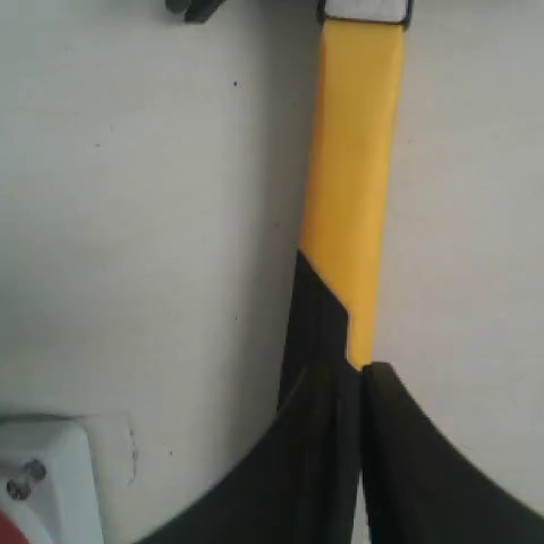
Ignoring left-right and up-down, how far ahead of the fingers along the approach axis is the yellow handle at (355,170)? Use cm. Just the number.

6.0

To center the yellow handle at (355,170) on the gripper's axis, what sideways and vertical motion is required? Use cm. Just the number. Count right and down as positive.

(0.3, -3.9)

